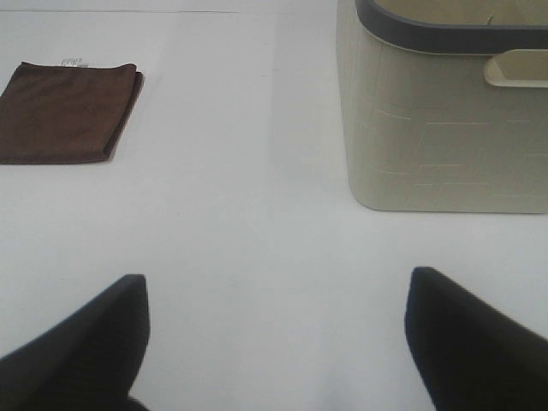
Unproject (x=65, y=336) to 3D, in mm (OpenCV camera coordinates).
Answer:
(-41, 28, 84)

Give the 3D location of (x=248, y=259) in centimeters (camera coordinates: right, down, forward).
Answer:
(-2.4, 6.4, 39.9)

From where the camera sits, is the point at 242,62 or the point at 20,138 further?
the point at 242,62

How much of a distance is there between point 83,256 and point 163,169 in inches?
4.81

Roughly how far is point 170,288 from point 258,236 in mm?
94

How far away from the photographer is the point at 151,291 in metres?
0.38

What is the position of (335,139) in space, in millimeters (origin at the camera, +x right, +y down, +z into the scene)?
(72, -61, 503)

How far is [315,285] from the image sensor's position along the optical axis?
0.38 meters

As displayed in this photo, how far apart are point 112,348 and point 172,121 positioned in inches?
17.68

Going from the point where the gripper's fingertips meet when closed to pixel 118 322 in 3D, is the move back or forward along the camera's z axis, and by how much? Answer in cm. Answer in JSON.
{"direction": "back", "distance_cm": 2.2}

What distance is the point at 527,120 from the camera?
31.4 cm

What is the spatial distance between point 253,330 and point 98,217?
195mm

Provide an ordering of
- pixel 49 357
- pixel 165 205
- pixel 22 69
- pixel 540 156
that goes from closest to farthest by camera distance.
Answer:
pixel 49 357 → pixel 540 156 → pixel 165 205 → pixel 22 69

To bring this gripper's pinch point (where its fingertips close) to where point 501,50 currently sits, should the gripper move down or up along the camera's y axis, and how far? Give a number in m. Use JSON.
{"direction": "up", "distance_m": 0.118}

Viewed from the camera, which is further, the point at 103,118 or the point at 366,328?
the point at 103,118

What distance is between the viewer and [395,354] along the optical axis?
1.120ft

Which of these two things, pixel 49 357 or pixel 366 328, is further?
pixel 366 328

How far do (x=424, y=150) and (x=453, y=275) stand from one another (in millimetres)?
121

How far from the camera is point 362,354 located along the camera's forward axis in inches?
13.43

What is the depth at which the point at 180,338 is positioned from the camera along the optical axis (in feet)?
1.15

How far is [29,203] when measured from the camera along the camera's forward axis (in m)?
0.44

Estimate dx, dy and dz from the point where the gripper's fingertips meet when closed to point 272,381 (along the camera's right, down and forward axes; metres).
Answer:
(-0.001, 0.114, 0.208)

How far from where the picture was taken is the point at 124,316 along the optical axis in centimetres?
10.1

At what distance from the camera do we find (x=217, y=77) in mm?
577

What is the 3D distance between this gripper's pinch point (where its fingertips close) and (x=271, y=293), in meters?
0.26

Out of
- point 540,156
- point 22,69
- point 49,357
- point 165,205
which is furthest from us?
point 22,69

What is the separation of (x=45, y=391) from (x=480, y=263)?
1.291 feet
